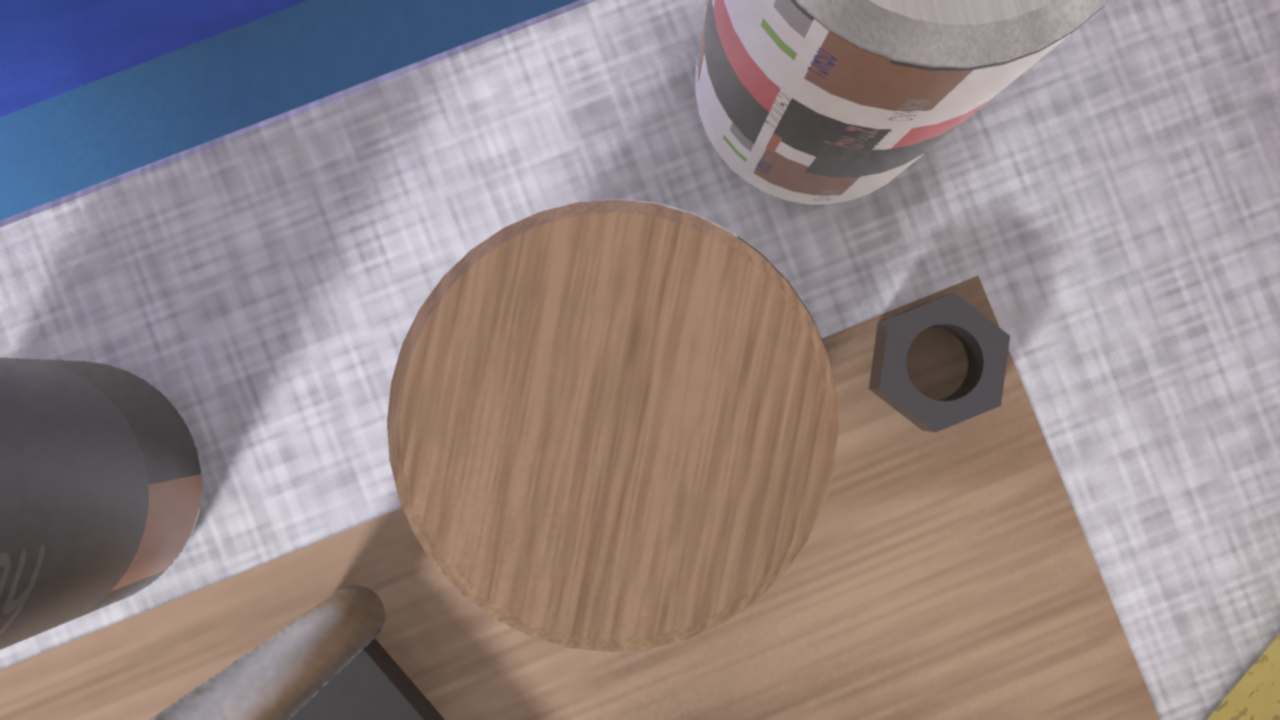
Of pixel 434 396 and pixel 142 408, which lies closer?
pixel 434 396

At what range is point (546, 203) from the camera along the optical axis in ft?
0.97

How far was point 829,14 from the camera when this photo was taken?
164mm

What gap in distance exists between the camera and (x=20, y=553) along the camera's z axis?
0.20 metres

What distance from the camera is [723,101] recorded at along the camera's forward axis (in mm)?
248

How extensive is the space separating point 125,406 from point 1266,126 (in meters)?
0.25

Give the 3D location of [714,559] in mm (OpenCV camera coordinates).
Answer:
(10, 26, 175)

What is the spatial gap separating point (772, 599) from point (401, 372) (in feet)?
0.46

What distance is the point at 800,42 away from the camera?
0.18m

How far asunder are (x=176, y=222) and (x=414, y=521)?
14.8cm

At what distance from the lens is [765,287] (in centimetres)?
17.6

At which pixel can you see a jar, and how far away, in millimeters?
(613, 425), 175 millimeters

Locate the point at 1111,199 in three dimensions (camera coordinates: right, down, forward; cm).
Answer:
(10.4, -3.5, 29.4)

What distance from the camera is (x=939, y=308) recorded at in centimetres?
28.0

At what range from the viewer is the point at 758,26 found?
18.8cm

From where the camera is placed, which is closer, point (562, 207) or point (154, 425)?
point (562, 207)

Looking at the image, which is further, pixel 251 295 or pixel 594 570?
pixel 251 295

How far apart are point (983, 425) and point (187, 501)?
171 millimetres
